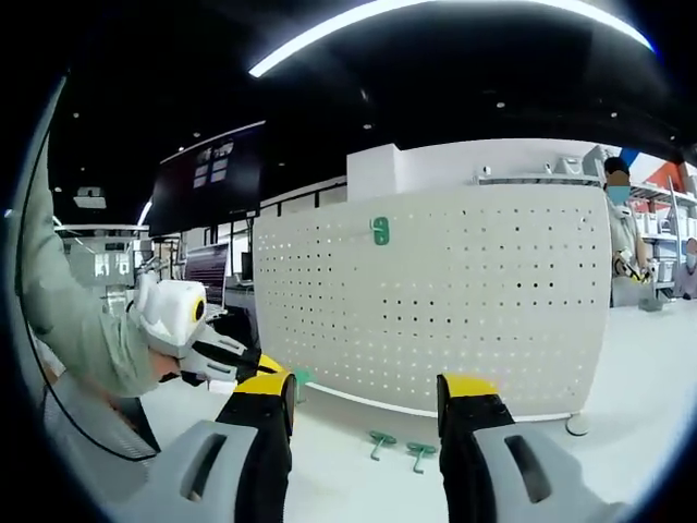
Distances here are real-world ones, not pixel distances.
Question: Now find how far the spot at pixel (435,234) is from the spot at pixel (367,126). Answer in a sentence.
Answer: I get 277.5 cm.

Question: In terms of distance from the camera, does the white pegboard near (436,293) exceed the wall screen near (206,174)?
Answer: No

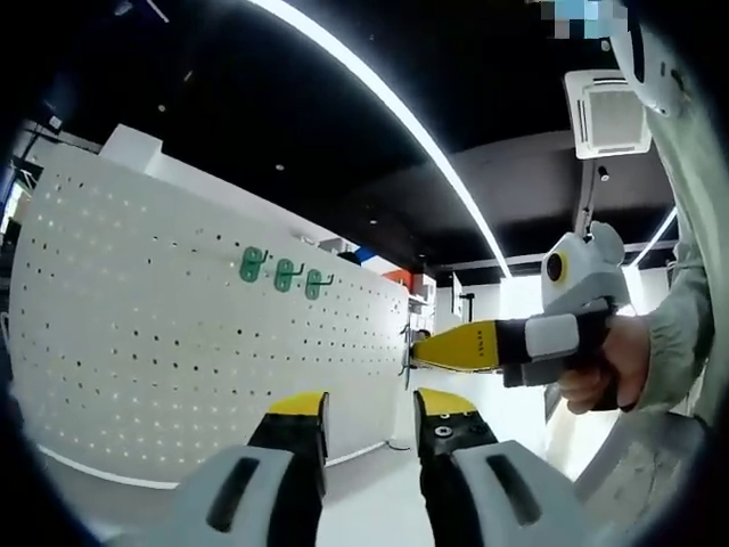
Question: Now find how far the spot at pixel (508,262) is from the spot at pixel (375,89). Answer in a sentence.
Answer: I get 467.5 cm.

Question: In terms of distance from the camera, does the spot at pixel (306,259) exceed the big white pegboard near (194,342)?
Answer: Yes

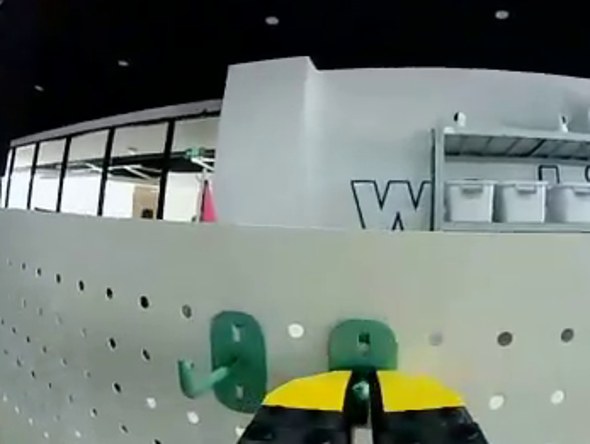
Question: Now find how far the spot at pixel (548,358) is from the spot at pixel (279,204). Answer in a sentence.
Answer: I get 248.3 cm.

Question: In terms of distance from the camera, does the spot at pixel (548,358) exceed the spot at pixel (424,177)?
Answer: No

